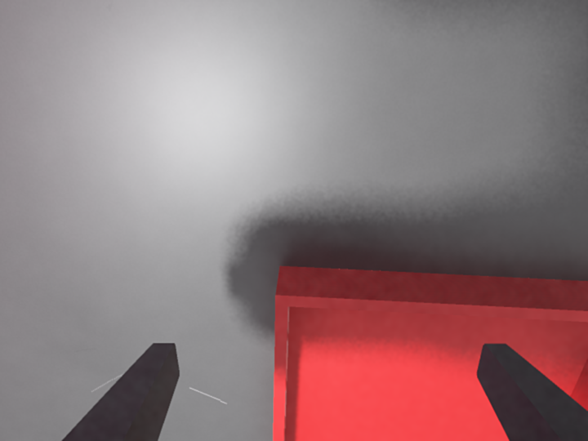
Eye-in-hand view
Q1. Q: distance between the surface at (223, 149) and the surface at (171, 183)?
(A) 119 millimetres (B) 252 millimetres (C) 56 millimetres (D) 27 millimetres
A1. (D)

Q2. Q: distance between the surface at (585, 158) and the surface at (85, 111)?
(A) 191 millimetres (B) 87 millimetres (C) 40 millimetres (D) 419 millimetres
A2. (A)

Q3. Q: distance between the surface at (517, 186) and the surface at (114, 215)?
(A) 319 millimetres (B) 166 millimetres
A3. (B)

Q4. Tell me the distance from the viewpoint to the surface at (171, 183).
(A) 241 millimetres (B) 97 millimetres (C) 153 millimetres (D) 381 millimetres
A4. (C)

Q5. How far does the surface at (114, 215) lie from the point of view of this shot?
(A) 536 millimetres (B) 293 millimetres (C) 160 millimetres (D) 87 millimetres
A5. (C)

Q6. Tell me if the surface at (85, 111) is beyond 60 millimetres from the camera.
(A) No (B) Yes
A6. (B)

